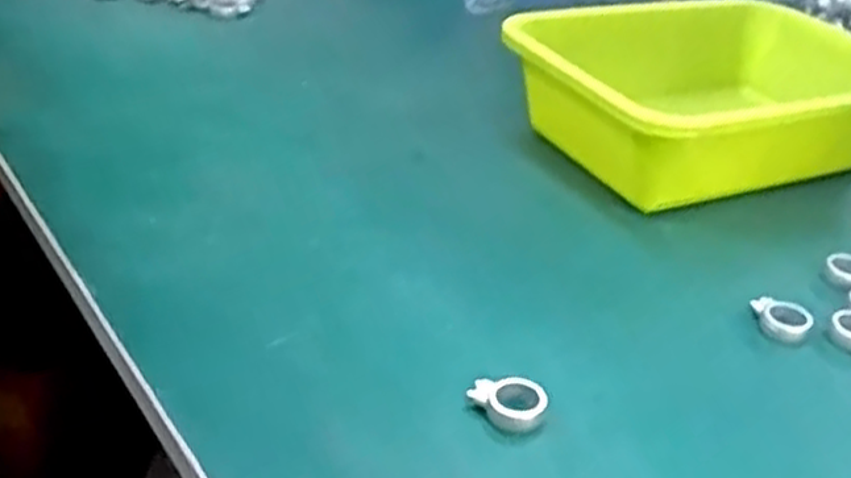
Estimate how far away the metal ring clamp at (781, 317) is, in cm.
49.1
